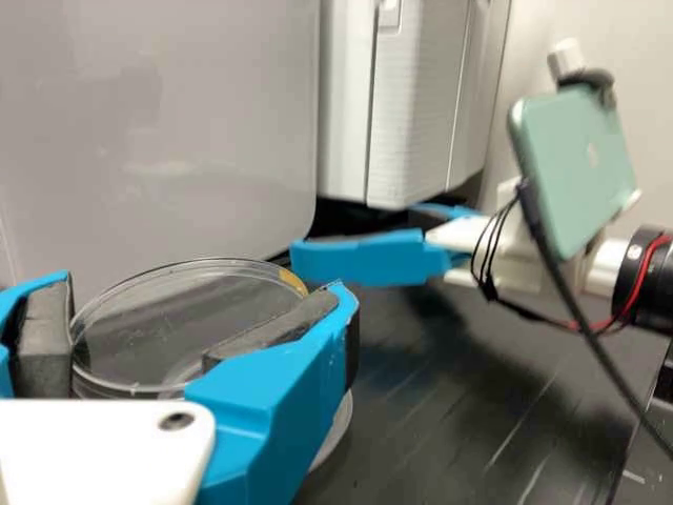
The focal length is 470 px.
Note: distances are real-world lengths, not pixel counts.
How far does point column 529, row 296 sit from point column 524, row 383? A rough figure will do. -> 5 cm or so.
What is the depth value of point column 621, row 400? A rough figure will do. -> Close to 25 cm.
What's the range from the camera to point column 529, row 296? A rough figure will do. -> Maybe 27 cm.
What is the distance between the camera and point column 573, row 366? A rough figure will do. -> Somewhere near 28 cm.
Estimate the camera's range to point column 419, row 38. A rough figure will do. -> About 40 cm from the camera.
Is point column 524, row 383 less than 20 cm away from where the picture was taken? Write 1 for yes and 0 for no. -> 0
